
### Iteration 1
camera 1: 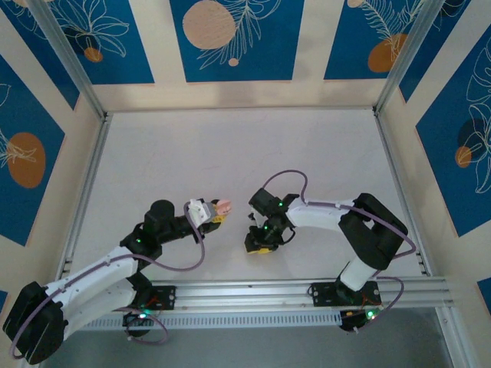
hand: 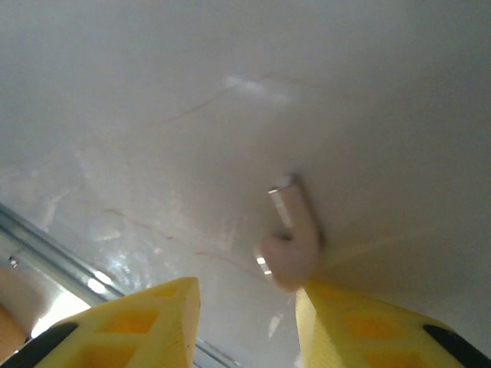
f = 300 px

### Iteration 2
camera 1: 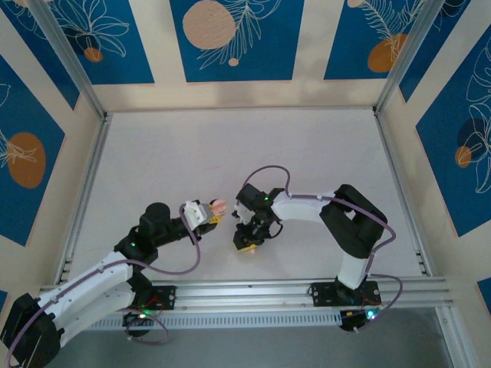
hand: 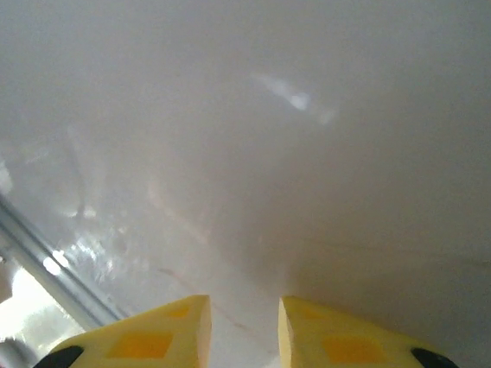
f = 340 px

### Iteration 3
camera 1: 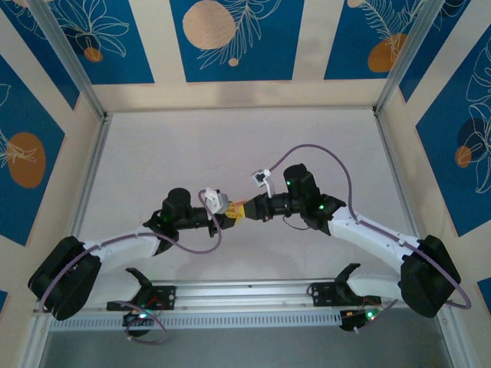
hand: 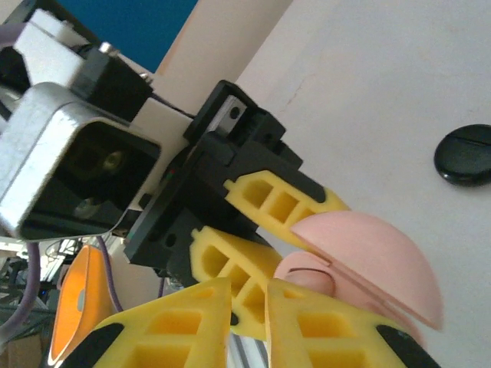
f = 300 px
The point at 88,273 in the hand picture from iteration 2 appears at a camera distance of 0.178 m.
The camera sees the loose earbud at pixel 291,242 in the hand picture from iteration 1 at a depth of 0.082 m.
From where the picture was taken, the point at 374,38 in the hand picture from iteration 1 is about 0.049 m away.
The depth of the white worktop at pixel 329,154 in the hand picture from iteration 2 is 0.067 m.
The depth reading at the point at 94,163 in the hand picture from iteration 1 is 0.115 m.
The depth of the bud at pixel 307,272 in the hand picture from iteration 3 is 0.099 m.
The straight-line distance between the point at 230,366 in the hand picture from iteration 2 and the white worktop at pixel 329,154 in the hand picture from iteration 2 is 0.106 m.
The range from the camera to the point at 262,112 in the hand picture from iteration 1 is 0.067 m.
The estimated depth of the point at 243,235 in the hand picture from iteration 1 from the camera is 0.094 m.
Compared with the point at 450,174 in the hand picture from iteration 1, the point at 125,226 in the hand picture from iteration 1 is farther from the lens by 0.077 m.
